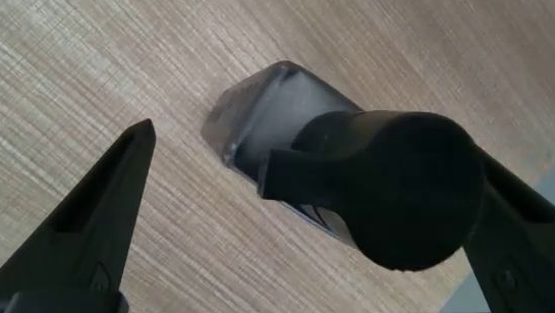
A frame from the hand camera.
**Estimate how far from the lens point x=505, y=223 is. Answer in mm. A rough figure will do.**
87

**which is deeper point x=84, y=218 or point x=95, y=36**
point x=95, y=36

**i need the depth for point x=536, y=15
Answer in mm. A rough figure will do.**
240

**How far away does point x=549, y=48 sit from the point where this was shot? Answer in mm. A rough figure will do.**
246

